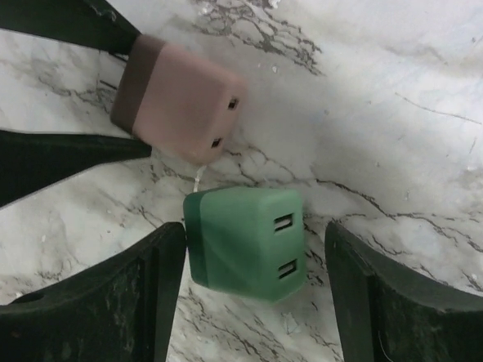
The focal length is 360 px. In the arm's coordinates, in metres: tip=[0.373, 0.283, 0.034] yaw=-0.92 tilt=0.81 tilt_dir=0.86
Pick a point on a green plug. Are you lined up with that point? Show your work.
Green plug: pixel (244, 226)
Going straight down, the gripper lands at: (252, 228)
Gap right in the picture ≈ 0.002 m
Gap up in the picture ≈ 0.005 m
Picture right, in the arm's axes = (cos(yaw), sin(yaw)) = (cos(-0.92), sin(-0.92)) = (0.606, -0.796)
Picture up, in the arm's axes = (-sin(yaw), cos(yaw)) = (0.796, 0.606)
Move = gap right · picture right + gap up · picture up = 0.002 · (0.606, -0.796) + 0.005 · (0.796, 0.606) = (0.005, 0.001) m
Target = tip + move = (0.373, 0.283) + (0.005, 0.001) = (0.378, 0.284) m
Length of the move = √(0.005² + 0.001²) = 0.005 m
Lined up (within 0.02 m)? 0.005 < 0.02, so yes
